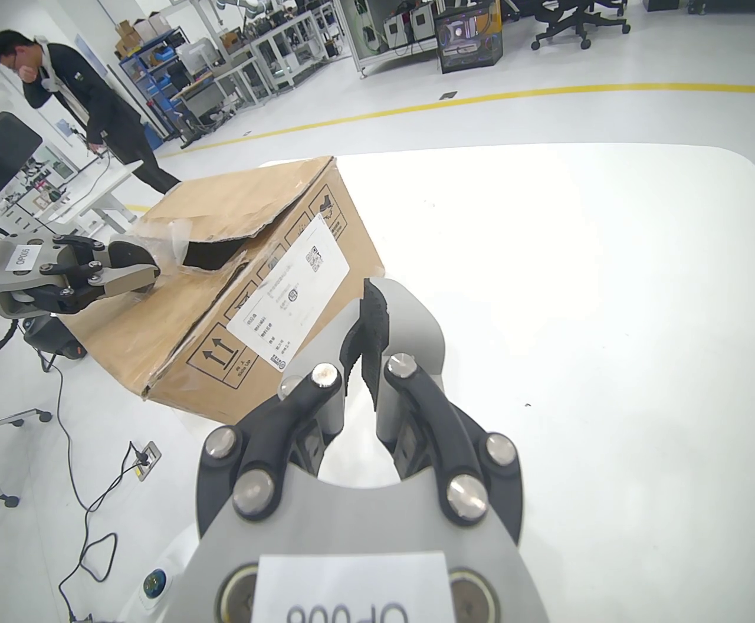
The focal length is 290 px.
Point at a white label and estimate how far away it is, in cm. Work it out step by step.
Pixel: (289, 301)
Edges: (252, 350), (338, 245)
Size in pixels = sqrt((338 - 252)^2 + (350 - 245)^2) = 136 px
Physical size ≈ 12.4 cm
Depth = focal length * physical size / size in pixels = 290 * 12.4 / 136 = 26.4 cm
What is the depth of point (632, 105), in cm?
131.9
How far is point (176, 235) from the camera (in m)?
0.253
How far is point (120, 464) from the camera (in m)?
1.124
